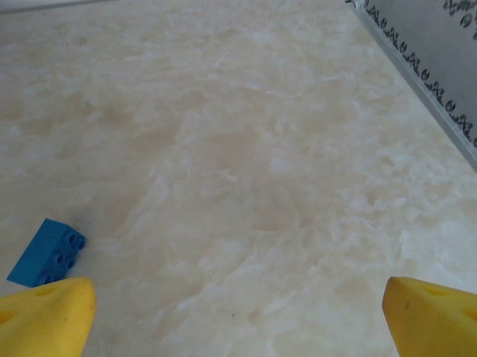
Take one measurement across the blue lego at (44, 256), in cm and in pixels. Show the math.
True size ≈ 3.5 cm
Endpoints: (28, 246), (68, 272)
Apparent size = √((68 − 28)² + (272 − 246)²) = 48 px
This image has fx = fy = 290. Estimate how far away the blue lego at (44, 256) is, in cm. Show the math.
Distance from the camera = focal length × true size / apparent size = 290 × 3.5 / 48 = 21.1 cm
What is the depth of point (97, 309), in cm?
22.1
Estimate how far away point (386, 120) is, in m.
0.318
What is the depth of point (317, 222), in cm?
26.0
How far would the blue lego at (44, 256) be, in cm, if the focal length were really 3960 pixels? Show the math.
Distance from the camera = focal length × true size / apparent size = 3960 × 3.5 / 48 = 288.8 cm
